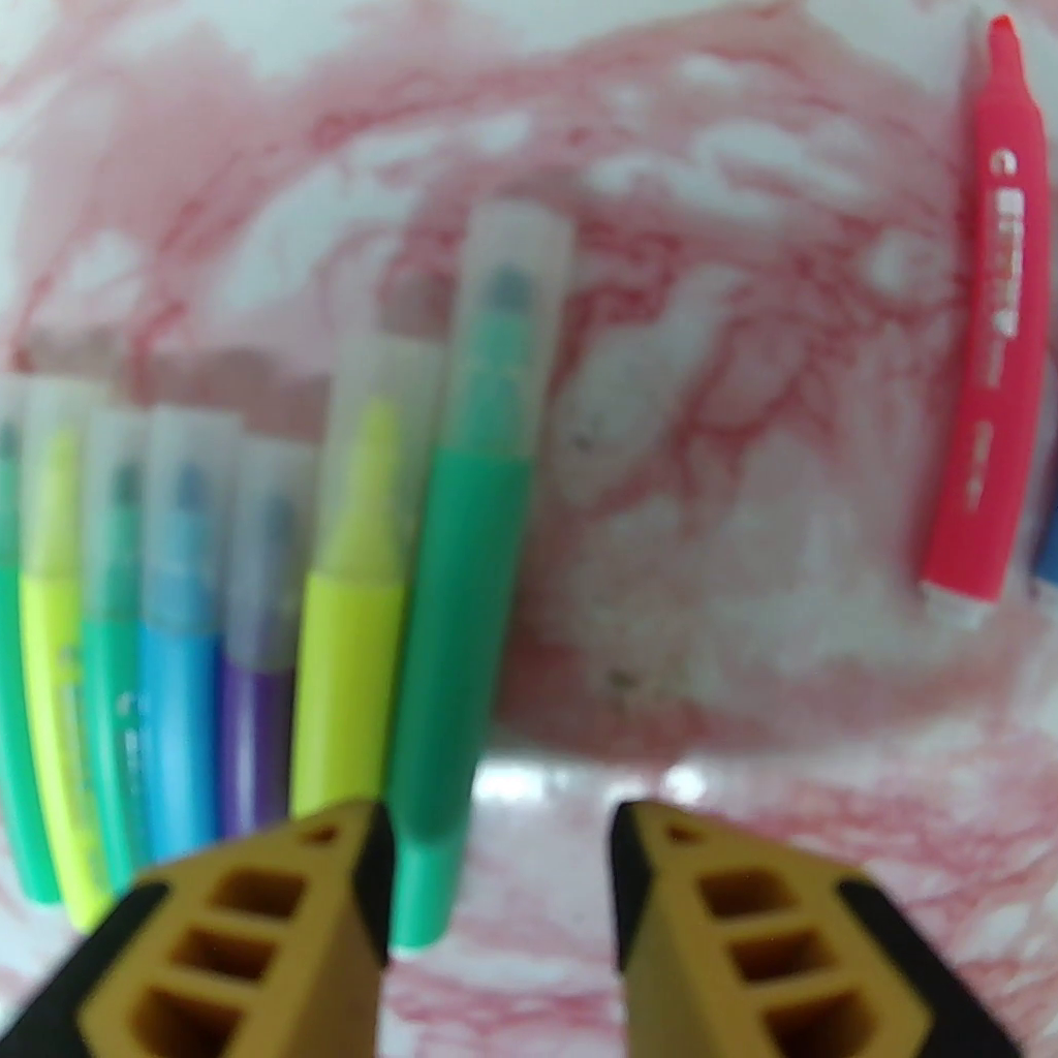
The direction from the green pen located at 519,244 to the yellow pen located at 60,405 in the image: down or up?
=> down
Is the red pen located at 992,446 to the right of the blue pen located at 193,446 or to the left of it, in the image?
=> right
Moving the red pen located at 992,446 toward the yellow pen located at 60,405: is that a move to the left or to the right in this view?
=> left
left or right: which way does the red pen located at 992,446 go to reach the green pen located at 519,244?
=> left
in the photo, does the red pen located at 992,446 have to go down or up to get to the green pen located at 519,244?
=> up
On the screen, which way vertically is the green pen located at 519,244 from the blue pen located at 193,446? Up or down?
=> up
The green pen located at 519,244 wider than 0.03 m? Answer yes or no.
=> no
